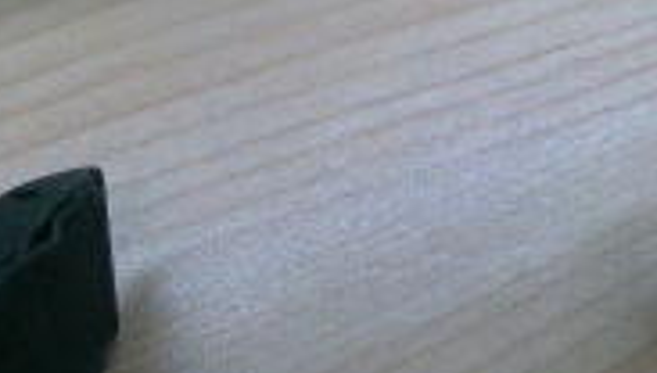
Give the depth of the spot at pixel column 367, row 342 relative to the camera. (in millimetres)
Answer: Its depth is about 103 millimetres.
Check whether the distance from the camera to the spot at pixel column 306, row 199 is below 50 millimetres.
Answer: no
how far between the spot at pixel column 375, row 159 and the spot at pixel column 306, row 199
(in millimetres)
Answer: The distance is about 12 millimetres.
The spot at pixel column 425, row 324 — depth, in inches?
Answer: The depth is 4 inches.
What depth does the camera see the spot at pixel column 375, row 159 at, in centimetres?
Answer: Around 12 centimetres.
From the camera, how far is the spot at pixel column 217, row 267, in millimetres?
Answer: About 108 millimetres from the camera.
